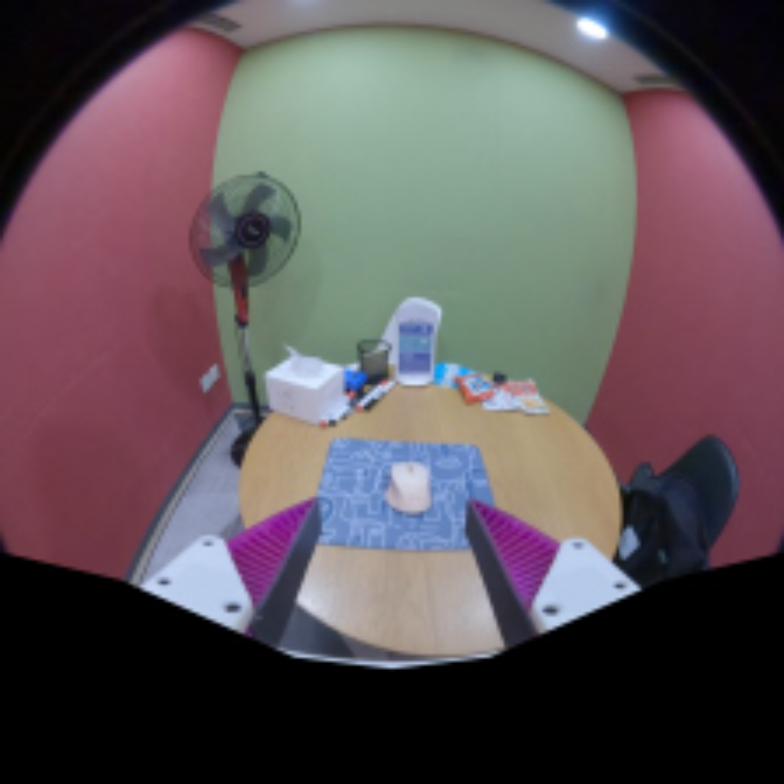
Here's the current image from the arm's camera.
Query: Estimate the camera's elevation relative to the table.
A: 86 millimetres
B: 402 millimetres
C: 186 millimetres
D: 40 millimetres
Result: B
